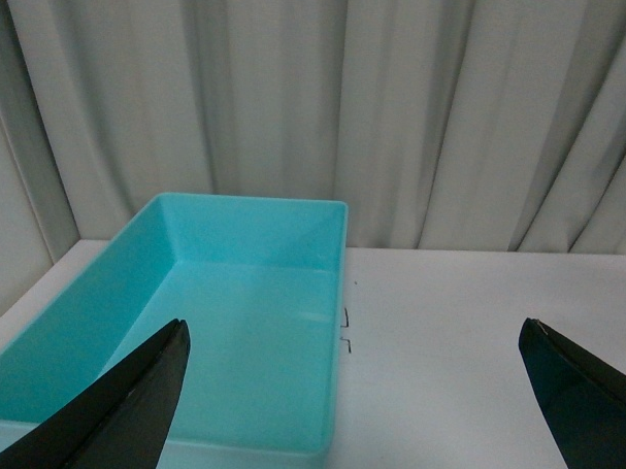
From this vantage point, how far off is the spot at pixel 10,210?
That's 48.3 cm.
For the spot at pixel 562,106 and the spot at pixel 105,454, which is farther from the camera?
The spot at pixel 562,106 is further away.
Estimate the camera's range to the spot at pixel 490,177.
52.3 cm.
